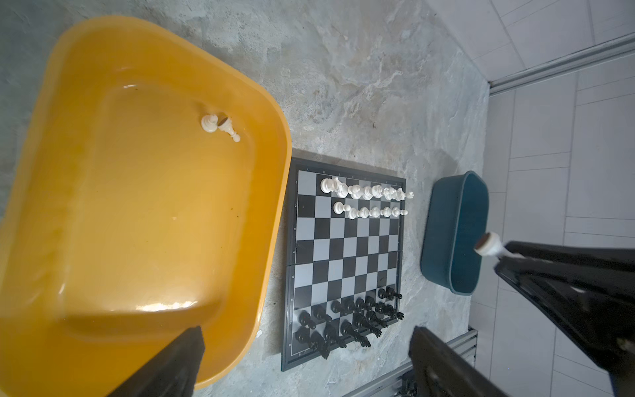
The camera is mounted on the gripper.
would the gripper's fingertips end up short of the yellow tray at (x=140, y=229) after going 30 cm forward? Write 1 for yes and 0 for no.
0
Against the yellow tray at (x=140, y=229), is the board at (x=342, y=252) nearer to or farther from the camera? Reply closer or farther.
Farther
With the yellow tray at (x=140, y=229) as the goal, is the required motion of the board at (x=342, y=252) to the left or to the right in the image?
Left
